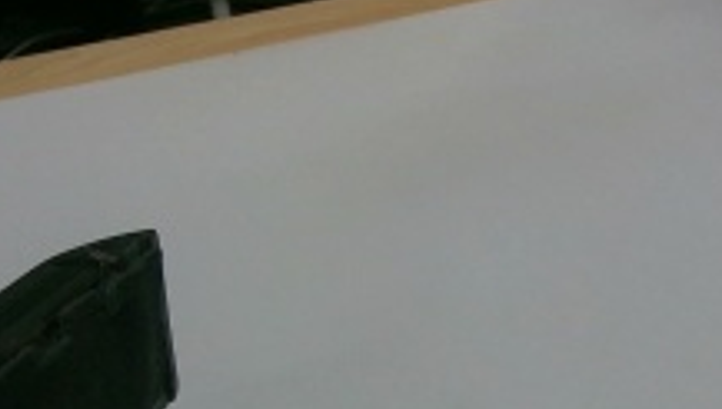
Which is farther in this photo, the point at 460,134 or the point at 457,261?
the point at 460,134

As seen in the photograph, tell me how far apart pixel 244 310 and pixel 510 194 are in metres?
0.11

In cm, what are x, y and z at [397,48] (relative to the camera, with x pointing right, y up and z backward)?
(2.1, 8.5, -40.1)

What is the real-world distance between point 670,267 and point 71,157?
10.08 inches

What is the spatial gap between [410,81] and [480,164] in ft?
0.27

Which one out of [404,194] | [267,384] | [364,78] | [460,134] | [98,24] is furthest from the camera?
[98,24]

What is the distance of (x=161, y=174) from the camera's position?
12.62 inches

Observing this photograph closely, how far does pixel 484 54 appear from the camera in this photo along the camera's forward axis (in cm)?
39.0

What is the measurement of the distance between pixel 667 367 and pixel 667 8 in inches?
11.17

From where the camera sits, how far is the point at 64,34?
182.9 cm

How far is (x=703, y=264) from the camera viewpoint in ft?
0.81

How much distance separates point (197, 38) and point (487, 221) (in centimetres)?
26.7

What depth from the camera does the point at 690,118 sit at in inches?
12.83

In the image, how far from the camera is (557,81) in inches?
14.21

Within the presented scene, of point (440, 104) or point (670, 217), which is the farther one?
point (440, 104)

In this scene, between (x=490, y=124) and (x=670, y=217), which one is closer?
(x=670, y=217)

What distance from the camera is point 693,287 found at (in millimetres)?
240

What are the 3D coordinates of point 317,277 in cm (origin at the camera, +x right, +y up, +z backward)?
(-1.5, -2.6, -26.3)

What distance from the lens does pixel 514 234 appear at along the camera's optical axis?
271 mm

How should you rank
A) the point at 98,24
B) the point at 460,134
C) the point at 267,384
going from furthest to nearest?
1. the point at 98,24
2. the point at 460,134
3. the point at 267,384

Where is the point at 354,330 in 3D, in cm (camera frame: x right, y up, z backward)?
(-0.2, -4.2, -24.0)

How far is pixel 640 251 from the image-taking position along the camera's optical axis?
25.7 centimetres

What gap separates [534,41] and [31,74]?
0.940 feet
